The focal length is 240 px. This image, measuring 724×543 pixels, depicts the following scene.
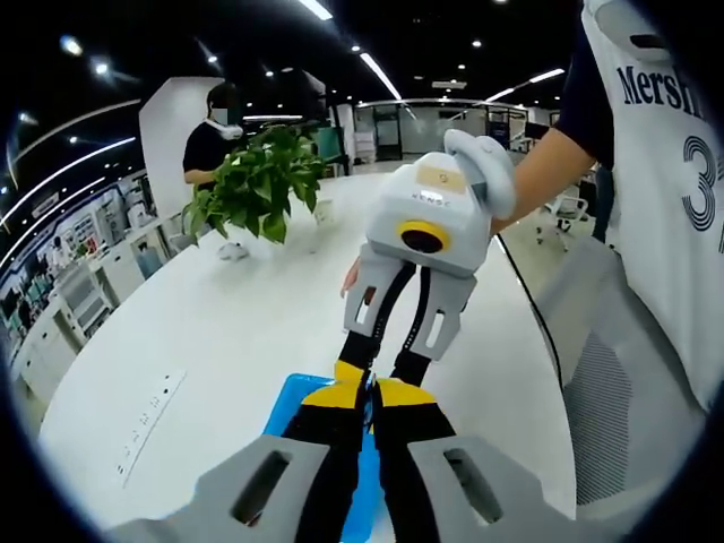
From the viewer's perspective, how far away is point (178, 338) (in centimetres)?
37.3

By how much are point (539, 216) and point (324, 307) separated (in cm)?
343.7

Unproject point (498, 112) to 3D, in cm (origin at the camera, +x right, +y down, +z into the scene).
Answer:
(337.3, -413.6, 438.4)

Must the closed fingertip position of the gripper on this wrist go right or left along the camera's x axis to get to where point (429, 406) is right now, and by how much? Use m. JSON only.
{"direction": "right", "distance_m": 0.021}

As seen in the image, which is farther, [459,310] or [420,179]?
[459,310]

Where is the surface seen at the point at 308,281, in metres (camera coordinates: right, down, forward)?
(-0.126, 0.015, 0.506)

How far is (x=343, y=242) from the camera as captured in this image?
658 millimetres

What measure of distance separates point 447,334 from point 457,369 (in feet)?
0.573

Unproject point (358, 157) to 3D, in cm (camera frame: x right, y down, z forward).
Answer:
(-24.0, -327.2, 617.1)

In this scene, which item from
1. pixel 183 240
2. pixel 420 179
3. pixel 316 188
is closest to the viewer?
pixel 420 179

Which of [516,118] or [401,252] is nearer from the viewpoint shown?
[401,252]

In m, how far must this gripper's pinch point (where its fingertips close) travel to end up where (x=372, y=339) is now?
0.043

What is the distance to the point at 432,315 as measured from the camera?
0.153m

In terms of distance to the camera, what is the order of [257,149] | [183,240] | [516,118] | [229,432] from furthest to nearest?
[516,118], [183,240], [257,149], [229,432]

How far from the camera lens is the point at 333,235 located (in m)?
0.709

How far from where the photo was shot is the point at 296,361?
1.068 feet

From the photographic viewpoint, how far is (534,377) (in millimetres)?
239

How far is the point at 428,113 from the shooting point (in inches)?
200.07

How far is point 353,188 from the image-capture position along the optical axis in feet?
4.184

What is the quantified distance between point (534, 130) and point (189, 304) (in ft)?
17.799

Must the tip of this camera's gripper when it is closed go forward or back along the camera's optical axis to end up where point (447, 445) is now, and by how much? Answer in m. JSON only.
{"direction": "back", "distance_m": 0.063}

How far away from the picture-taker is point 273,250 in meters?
0.673

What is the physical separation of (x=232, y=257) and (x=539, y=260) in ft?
7.522

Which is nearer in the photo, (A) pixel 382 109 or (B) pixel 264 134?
(B) pixel 264 134

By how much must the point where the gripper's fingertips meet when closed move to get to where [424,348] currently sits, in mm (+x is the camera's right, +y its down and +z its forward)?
(34, -10, 30)

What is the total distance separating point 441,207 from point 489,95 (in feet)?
22.244

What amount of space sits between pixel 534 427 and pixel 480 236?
0.818 ft
